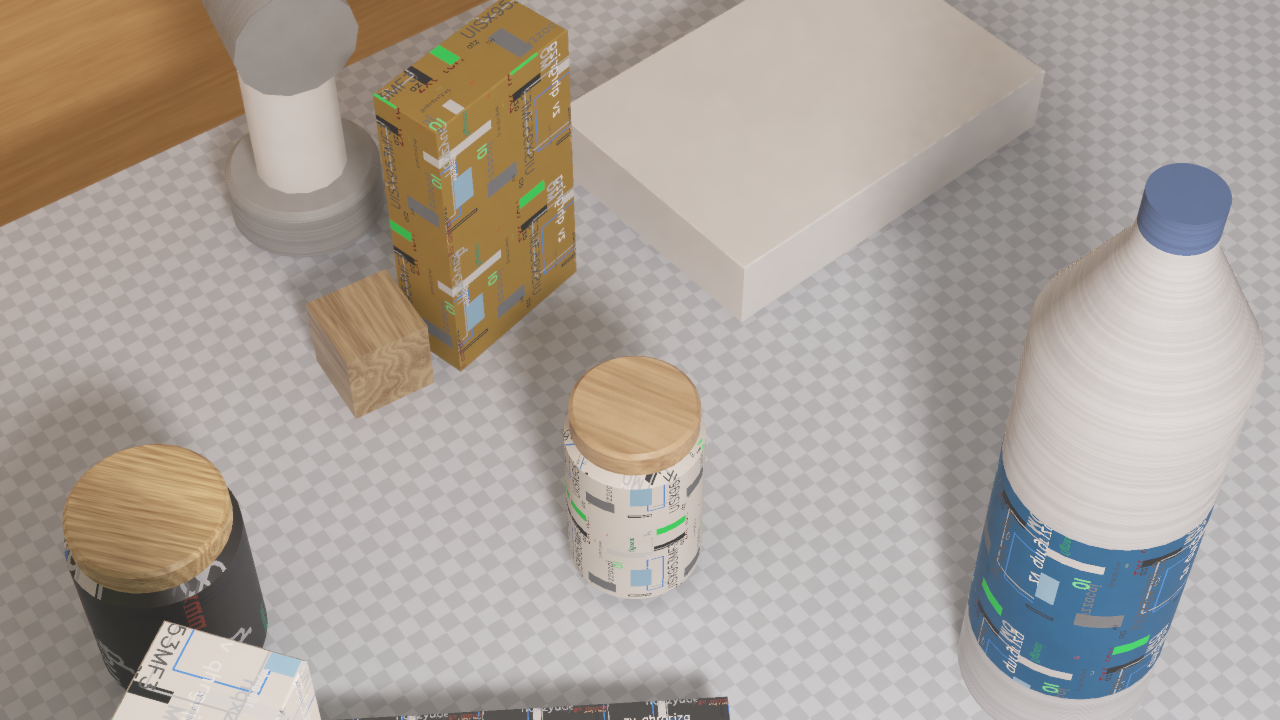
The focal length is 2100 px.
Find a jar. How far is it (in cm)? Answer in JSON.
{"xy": [159, 553], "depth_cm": 88.3}
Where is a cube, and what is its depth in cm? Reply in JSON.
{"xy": [371, 343], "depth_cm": 103.4}
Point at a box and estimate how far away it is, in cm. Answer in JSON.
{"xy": [481, 177], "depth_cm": 99.8}
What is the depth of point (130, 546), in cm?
88.5
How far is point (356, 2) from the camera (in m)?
1.489
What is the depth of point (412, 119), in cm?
95.4
